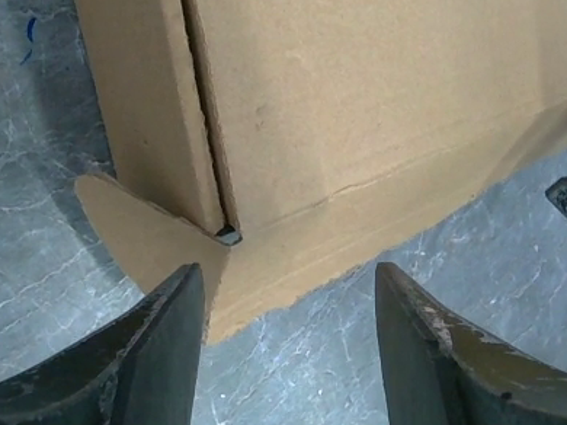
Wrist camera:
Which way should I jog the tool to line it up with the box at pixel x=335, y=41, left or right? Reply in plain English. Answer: Aligning the TCP with the box at pixel x=335, y=41 requires a shift to the right.
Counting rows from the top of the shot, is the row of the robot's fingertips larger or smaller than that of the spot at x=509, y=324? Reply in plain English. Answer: The row number is smaller for the robot's fingertips.
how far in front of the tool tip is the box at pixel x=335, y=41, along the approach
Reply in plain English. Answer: The approach depth from the fingertips to the box at pixel x=335, y=41 is about 0.060 m.
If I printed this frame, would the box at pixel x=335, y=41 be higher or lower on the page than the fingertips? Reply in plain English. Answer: The box at pixel x=335, y=41 is higher in the frame.
